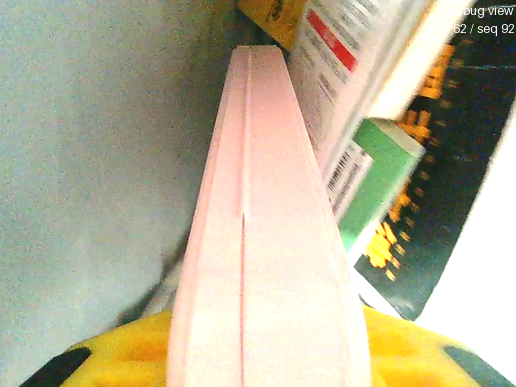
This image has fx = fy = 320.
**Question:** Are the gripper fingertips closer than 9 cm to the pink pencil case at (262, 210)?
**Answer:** Yes

